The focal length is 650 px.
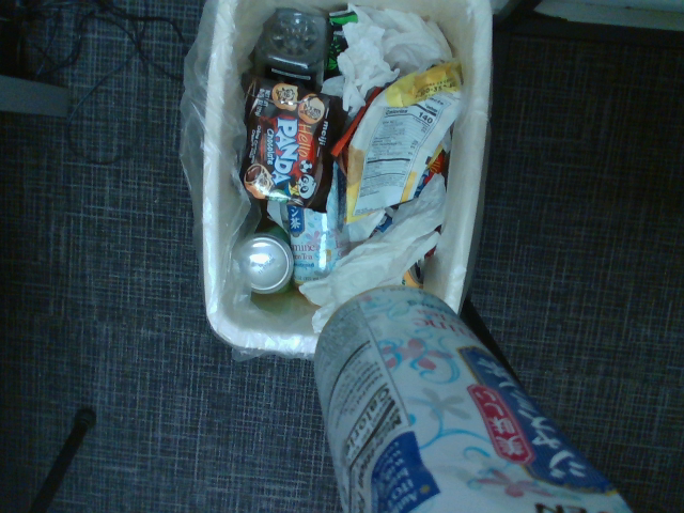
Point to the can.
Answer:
(449, 429)

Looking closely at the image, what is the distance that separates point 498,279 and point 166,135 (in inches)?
16.44

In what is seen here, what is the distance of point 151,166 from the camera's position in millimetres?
737

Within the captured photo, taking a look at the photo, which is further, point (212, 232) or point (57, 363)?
point (57, 363)

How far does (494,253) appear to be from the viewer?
76.3 cm

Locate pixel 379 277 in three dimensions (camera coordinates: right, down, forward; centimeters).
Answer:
(2.9, 2.1, 50.7)

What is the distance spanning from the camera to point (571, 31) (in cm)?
69.9

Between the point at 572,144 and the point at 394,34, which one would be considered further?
the point at 572,144

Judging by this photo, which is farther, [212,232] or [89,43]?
[89,43]

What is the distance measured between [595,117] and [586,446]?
1.301 ft

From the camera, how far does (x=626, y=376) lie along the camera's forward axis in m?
0.784

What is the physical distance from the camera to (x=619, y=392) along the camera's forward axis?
0.788m

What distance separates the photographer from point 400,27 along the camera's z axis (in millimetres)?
499

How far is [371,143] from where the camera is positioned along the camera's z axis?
0.488m

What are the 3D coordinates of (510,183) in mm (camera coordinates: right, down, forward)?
(191, -77, 746)

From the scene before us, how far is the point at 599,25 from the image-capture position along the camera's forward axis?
2.280ft

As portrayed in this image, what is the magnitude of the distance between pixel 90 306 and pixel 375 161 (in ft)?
1.469

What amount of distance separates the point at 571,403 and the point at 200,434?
0.453 m

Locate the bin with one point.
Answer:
(472,160)
